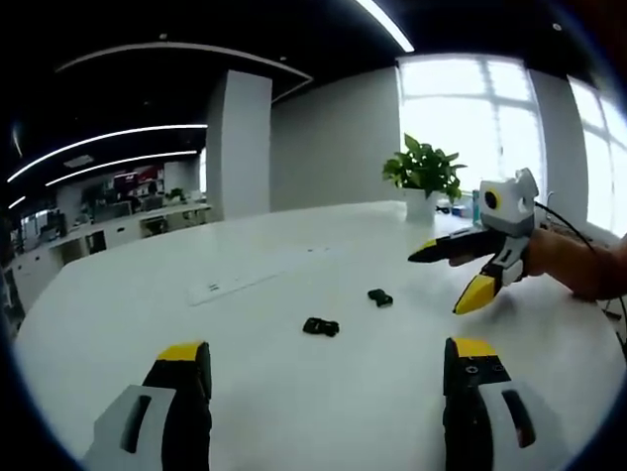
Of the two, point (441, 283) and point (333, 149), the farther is point (333, 149).
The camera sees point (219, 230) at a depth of 62 cm.
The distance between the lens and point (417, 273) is 29 cm.
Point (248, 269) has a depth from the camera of 33 cm.
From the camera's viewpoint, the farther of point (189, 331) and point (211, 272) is point (211, 272).
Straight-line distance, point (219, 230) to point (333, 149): 246 cm.
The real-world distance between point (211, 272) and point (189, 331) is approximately 16 cm.
